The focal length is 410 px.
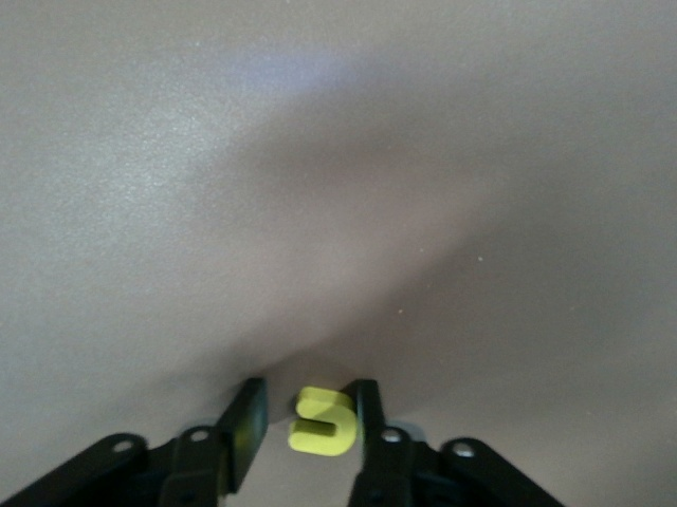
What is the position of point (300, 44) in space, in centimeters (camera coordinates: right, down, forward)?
(-1.3, -6.6, 12.7)

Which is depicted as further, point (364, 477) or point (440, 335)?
point (440, 335)

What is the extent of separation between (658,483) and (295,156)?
198 mm

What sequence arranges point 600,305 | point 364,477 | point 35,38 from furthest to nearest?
point 600,305
point 35,38
point 364,477

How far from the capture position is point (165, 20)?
0.125 metres

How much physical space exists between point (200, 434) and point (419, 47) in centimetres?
13.5

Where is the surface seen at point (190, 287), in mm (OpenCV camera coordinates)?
(-53, 12, 144)

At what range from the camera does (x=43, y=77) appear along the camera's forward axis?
0.127 meters

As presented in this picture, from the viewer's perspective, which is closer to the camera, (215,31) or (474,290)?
(215,31)

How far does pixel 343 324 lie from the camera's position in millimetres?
149

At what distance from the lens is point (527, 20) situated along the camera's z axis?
128 mm

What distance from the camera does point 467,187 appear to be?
139 mm

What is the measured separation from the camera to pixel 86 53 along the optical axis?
0.126 meters

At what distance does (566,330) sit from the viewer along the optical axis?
152mm

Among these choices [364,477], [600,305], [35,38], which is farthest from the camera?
[600,305]

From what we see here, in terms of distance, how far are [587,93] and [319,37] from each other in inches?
3.51

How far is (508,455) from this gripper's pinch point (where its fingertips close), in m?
0.081

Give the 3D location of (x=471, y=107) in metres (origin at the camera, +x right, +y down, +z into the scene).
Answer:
(0.042, -0.048, 0.133)

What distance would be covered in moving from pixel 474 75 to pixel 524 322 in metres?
0.089

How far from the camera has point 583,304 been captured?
0.150 m

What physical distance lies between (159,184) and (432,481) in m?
0.122

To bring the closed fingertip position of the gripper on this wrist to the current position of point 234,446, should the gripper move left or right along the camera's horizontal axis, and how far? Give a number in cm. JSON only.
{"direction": "left", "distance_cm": 2.0}

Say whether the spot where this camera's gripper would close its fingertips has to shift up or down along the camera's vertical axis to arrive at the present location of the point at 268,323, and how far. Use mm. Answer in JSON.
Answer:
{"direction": "up", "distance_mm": 35}

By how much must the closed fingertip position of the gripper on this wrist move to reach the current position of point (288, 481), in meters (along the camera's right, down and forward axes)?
(-0.011, 0.031, 0.000)

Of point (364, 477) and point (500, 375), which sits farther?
point (500, 375)

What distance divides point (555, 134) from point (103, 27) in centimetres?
14.8

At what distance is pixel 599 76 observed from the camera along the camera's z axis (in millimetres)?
132
